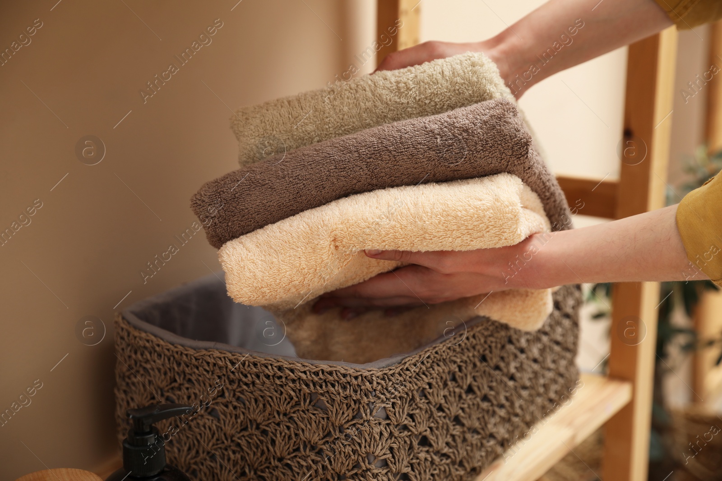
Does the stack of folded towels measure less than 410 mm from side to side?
Yep
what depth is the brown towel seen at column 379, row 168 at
Approximately 663 mm.
